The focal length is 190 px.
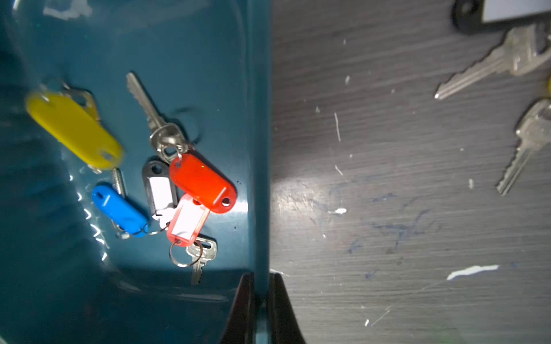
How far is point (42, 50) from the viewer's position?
11.8cm

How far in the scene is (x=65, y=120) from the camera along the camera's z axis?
11.6cm

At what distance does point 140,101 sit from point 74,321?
168mm

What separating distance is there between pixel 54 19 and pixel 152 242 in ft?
0.483

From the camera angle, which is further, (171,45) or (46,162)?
(46,162)

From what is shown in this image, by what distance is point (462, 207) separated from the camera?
12.8cm

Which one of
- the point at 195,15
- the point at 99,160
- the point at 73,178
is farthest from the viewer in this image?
the point at 73,178

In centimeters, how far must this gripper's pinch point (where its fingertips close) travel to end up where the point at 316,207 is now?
6.2

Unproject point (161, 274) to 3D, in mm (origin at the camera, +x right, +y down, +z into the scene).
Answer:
(-94, 83, 170)

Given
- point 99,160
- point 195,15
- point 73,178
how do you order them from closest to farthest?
point 195,15
point 99,160
point 73,178

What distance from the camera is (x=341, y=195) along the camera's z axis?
0.438ft

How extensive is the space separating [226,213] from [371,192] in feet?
0.335

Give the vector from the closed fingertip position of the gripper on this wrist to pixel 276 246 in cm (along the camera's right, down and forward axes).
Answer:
(0.6, 0.4, 5.9)

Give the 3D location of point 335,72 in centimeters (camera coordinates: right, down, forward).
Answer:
(3.8, -5.2, 10.8)

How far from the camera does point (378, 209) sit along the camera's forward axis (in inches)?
5.30

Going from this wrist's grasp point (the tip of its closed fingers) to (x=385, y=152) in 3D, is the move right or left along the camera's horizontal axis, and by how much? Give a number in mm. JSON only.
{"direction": "right", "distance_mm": 72}

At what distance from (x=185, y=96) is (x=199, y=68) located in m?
0.017

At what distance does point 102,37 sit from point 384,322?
288 mm

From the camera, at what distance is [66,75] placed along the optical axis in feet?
0.394

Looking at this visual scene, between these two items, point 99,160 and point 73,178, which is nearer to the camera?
point 99,160

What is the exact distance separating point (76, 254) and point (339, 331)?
241mm

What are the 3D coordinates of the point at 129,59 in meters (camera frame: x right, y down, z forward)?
(-0.080, -0.061, 0.112)

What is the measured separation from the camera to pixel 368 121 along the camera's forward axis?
115mm

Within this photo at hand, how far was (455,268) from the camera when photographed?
145 mm

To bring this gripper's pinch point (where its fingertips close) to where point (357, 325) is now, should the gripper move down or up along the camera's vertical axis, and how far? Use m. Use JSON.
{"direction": "down", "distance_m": 0.082}

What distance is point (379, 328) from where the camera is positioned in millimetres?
177

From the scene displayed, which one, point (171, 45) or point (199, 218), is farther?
point (199, 218)
